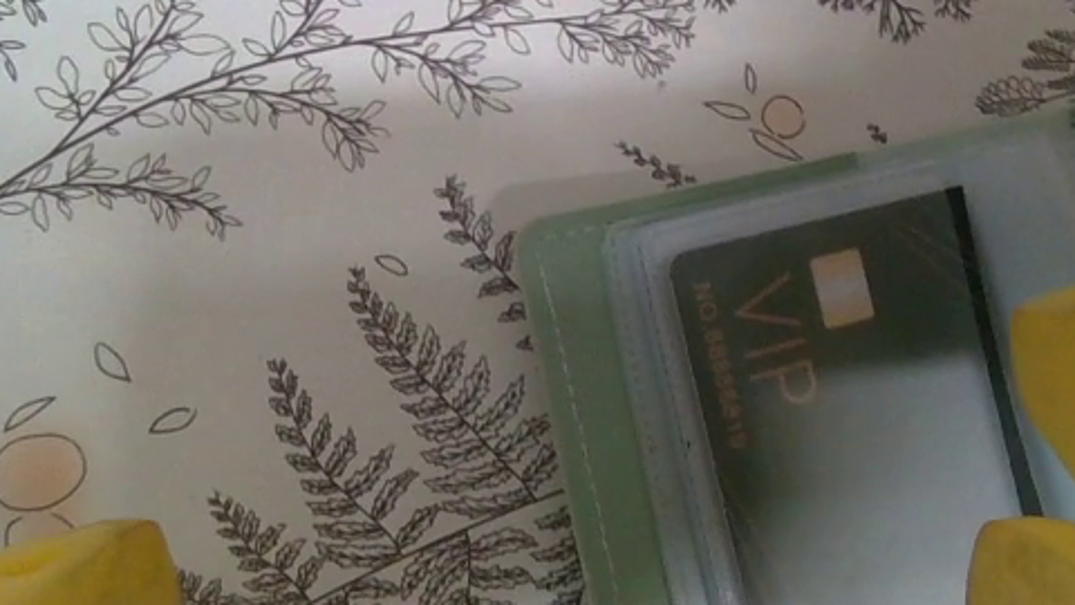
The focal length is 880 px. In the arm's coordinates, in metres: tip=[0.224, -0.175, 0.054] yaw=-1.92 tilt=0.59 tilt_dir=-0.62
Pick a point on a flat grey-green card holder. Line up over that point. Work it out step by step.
Flat grey-green card holder: at (581, 458)
Spot straight below the gripper: (562, 498)
Error right in the picture ≈ 0.003 m
Error up in the picture ≈ 0.005 m
Picture right, in the arm's axes = (cos(yaw), sin(yaw)) = (cos(-1.92), sin(-1.92)) = (-0.342, -0.940)
Picture up, in the arm's axes = (-sin(yaw), cos(yaw)) = (0.940, -0.342)
Move = error right × picture right + error up × picture up = 0.003 × (-0.342, -0.940) + 0.005 × (0.940, -0.342) = (0.004, -0.005) m
Target = tip + move = (0.224, -0.175) + (0.004, -0.005) = (0.228, -0.180) m
Length of the move = √(0.004² + (-0.005)²) = 0.006 m
Lined up before the move (within 0.02 m)? 0.006 < 0.02, so yes
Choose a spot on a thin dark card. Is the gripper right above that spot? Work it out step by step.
Thin dark card: at (872, 458)
Spot straight below the gripper: (562, 498)
Error right in the picture ≈ 0.047 m
Error up in the picture ≈ 0.004 m
Picture right, in the arm's axes = (cos(yaw), sin(yaw)) = (cos(-1.92), sin(-1.92)) = (-0.342, -0.940)
Picture up, in the arm's axes = (-sin(yaw), cos(yaw)) = (0.940, -0.342)
Move = error right × picture right + error up × picture up = 0.047 × (-0.342, -0.940) + 0.004 × (0.940, -0.342) = (-0.012, -0.046) m
Target = tip + move = (0.224, -0.175) + (-0.012, -0.046) = (0.212, -0.221) m
Length of the move = √((-0.012)² + (-0.046)²) = 0.048 m
Lined up (within 0.02 m)? 0.048 ≥ 0.02, so no
